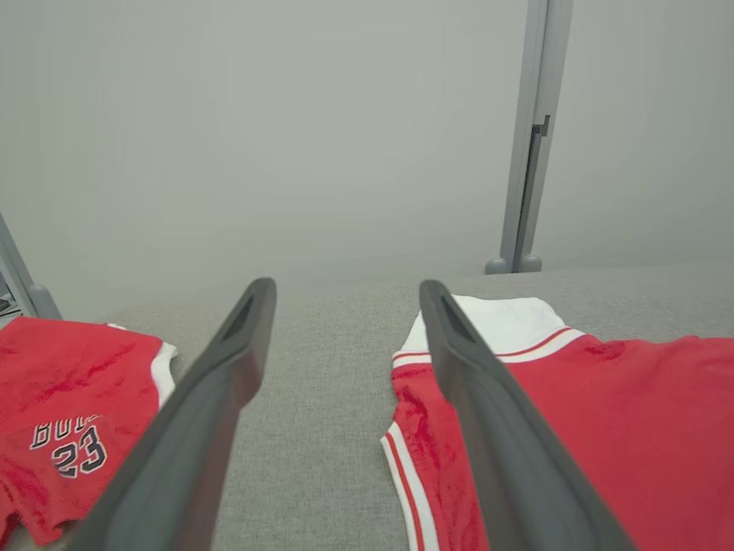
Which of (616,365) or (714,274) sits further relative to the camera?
(714,274)

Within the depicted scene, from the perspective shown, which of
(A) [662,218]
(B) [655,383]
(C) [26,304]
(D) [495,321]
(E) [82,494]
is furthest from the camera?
(C) [26,304]

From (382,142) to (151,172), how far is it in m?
0.42

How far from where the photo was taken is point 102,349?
0.33 m

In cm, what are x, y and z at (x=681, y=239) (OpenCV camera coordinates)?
(62.7, -7.2, 73.6)

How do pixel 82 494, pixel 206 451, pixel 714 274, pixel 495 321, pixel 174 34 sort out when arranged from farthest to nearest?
pixel 174 34
pixel 714 274
pixel 495 321
pixel 82 494
pixel 206 451

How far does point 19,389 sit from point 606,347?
19.09 inches

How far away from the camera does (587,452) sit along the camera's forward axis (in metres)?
0.23

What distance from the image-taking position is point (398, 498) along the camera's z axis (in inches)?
8.57

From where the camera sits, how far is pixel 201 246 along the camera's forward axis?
727mm

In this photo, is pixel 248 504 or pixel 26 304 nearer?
pixel 248 504

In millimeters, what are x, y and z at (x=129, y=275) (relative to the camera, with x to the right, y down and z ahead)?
(-491, 0, 755)

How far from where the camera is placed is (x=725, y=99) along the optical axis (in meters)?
0.61

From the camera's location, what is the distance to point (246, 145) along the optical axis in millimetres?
635

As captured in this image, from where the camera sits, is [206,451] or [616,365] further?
[616,365]

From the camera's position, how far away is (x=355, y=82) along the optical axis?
0.59m

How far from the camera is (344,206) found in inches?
27.22

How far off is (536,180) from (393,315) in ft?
1.51

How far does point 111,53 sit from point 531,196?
0.75m

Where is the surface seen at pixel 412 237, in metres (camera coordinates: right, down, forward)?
(0.088, -0.072, 0.724)

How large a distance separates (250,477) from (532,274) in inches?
14.71

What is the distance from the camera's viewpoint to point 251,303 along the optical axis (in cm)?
9.1

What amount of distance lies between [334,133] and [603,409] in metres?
0.55
